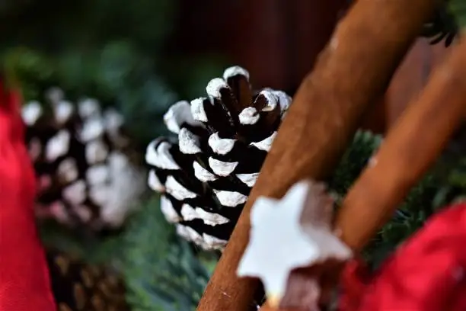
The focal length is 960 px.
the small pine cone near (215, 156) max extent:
2.0 in
